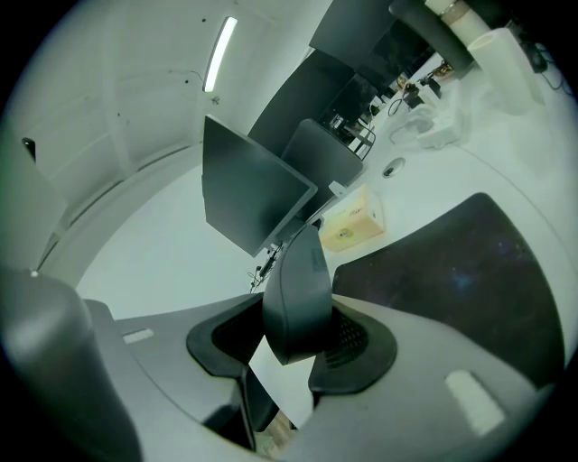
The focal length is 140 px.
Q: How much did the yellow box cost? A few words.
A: Can't tell from the photo
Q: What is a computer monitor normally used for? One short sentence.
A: It displays images and text from a computer.
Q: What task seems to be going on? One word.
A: Grasping
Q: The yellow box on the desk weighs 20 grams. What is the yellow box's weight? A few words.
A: 20 grams
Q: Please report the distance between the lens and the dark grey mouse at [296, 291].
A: 75 mm
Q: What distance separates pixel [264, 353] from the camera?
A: 261 mm
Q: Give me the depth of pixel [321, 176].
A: 440 mm
